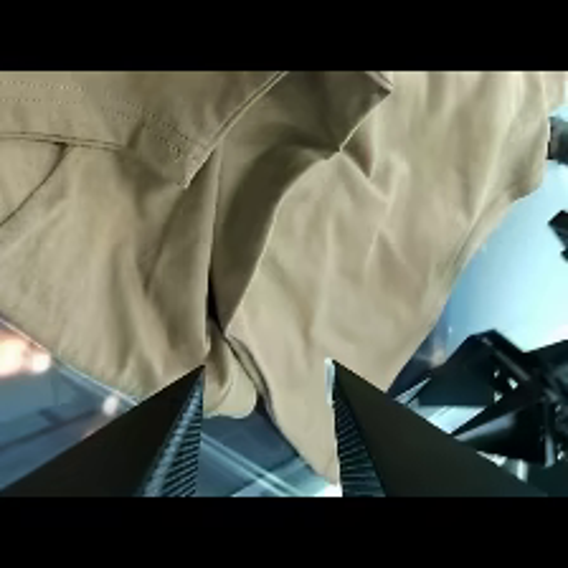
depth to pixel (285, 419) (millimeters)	393
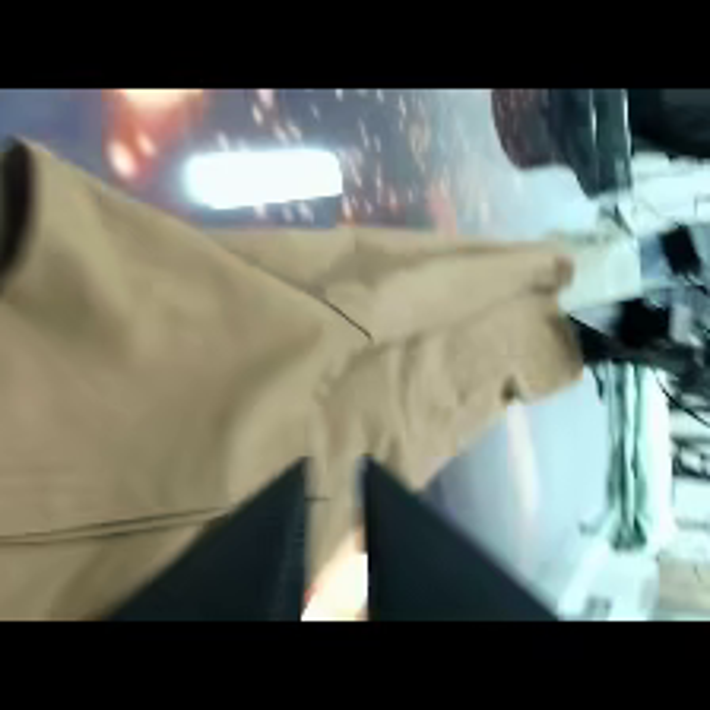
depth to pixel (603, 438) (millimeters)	963
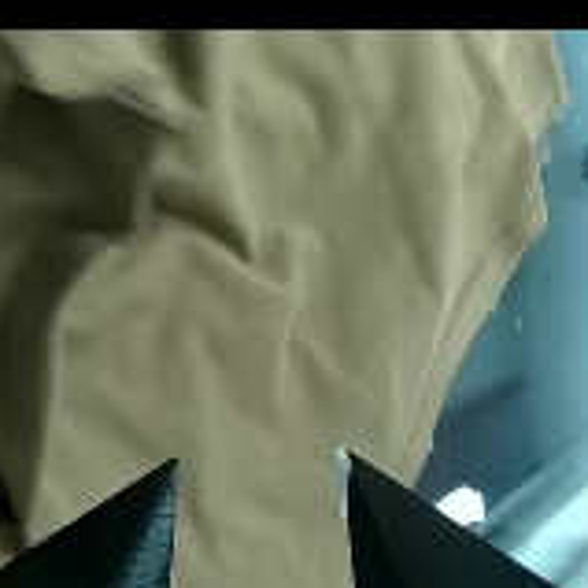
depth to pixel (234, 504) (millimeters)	367
